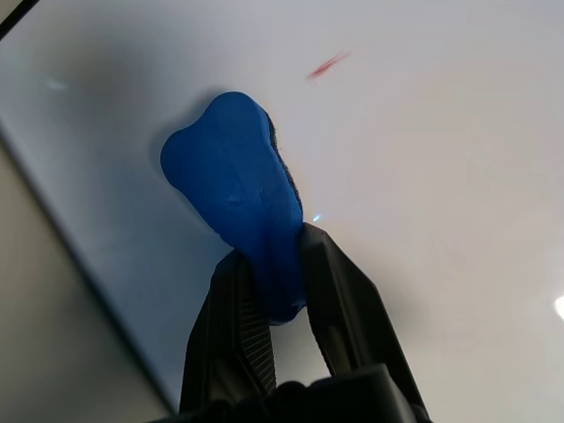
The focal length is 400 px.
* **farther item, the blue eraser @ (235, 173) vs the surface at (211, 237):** the surface at (211, 237)
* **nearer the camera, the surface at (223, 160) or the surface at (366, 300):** the surface at (366, 300)
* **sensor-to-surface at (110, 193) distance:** 164 mm
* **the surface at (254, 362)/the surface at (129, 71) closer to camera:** the surface at (254, 362)
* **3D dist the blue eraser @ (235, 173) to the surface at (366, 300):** 54 mm
